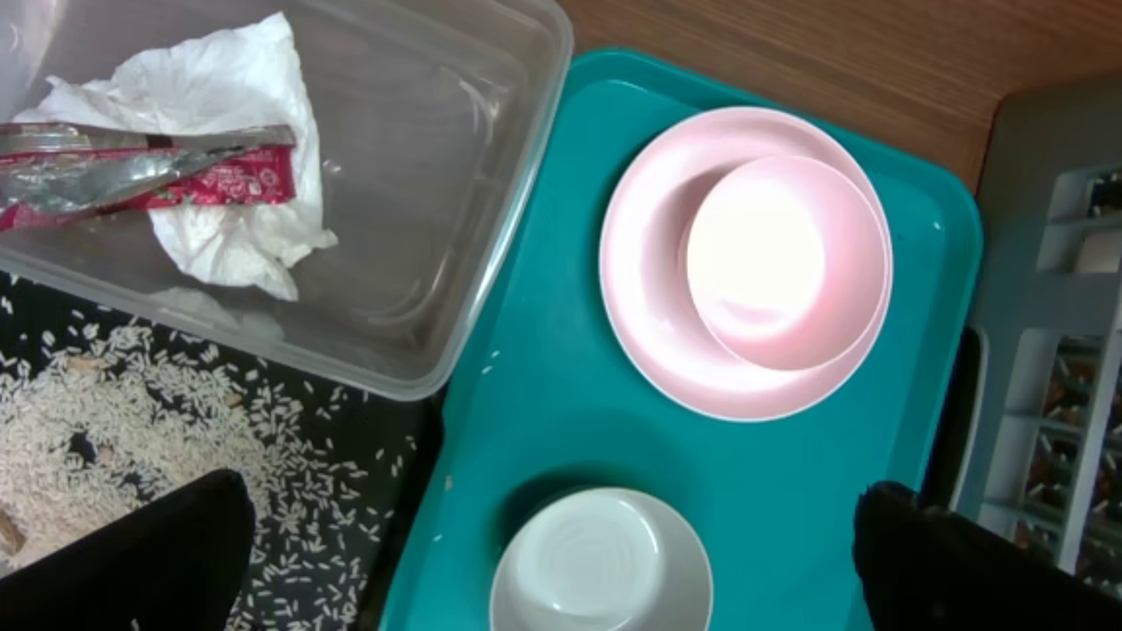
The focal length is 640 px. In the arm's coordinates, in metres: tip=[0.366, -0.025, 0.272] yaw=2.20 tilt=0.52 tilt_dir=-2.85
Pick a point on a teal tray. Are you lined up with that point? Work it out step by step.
Teal tray: pixel (561, 423)
Spot straight below the gripper: (466, 354)
Error right in the picture ≈ 0.057 m
Error up in the picture ≈ -0.041 m
Picture right, in the arm's axes = (cos(yaw), sin(yaw)) = (cos(2.20), sin(2.20)) = (-0.589, 0.808)
Picture up, in the arm's axes = (-sin(yaw), cos(yaw)) = (-0.808, -0.589)
Move = error right * picture right + error up * picture up = 0.057 * (-0.589, 0.808) + (-0.041) * (-0.808, -0.589) = (0.000, 0.070) m
New position = tip + move = (0.366, -0.025) + (0.000, 0.070) = (0.366, 0.045) m
Length of the move = sqrt(0.000^2 + 0.070^2) = 0.070 m
Lined up (within 0.02 m)? 0.070 >= 0.02, so no
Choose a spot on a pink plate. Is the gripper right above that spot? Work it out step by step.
Pink plate: pixel (717, 384)
Spot straight below the gripper: (466, 354)
Error right in the picture ≈ 0.149 m
Error up in the picture ≈ -0.017 m
Picture right, in the arm's axes = (cos(yaw), sin(yaw)) = (cos(2.20), sin(2.20)) = (-0.589, 0.808)
Picture up, in the arm's axes = (-sin(yaw), cos(yaw)) = (-0.808, -0.589)
Move = error right * picture right + error up * picture up = 0.149 * (-0.589, 0.808) + (-0.017) * (-0.808, -0.589) = (-0.074, 0.130) m
New position = tip + move = (0.366, -0.025) + (-0.074, 0.130) = (0.292, 0.105) m
Length of the move = sqrt((-0.074)^2 + 0.130^2) = 0.150 m
Lined up (within 0.02 m)? 0.150 >= 0.02, so no
